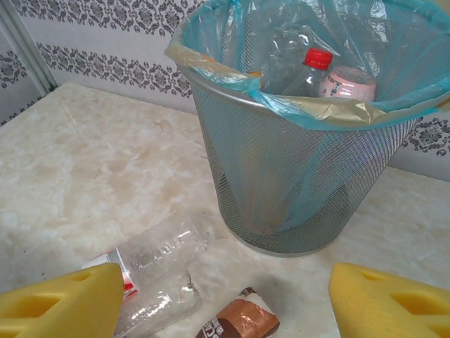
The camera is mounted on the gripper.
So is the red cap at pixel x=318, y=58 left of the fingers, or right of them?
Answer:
right
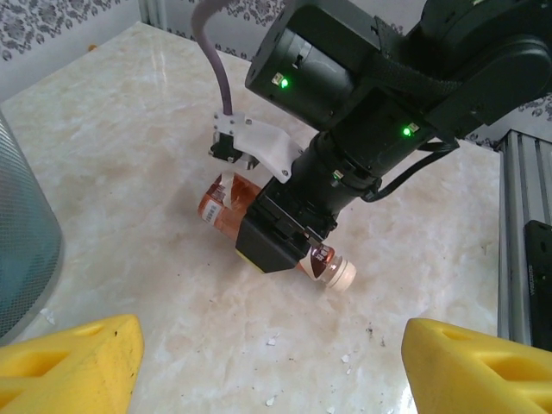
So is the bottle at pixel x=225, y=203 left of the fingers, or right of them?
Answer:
left
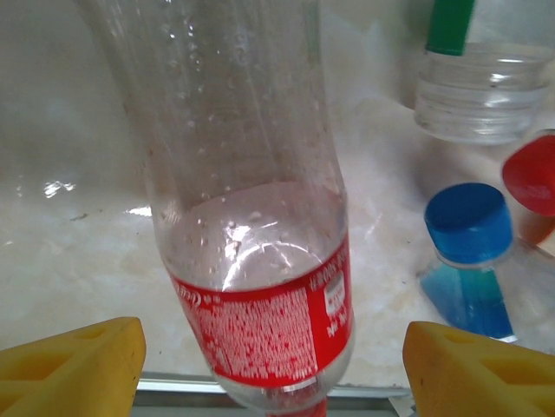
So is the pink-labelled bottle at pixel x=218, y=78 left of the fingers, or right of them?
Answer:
left
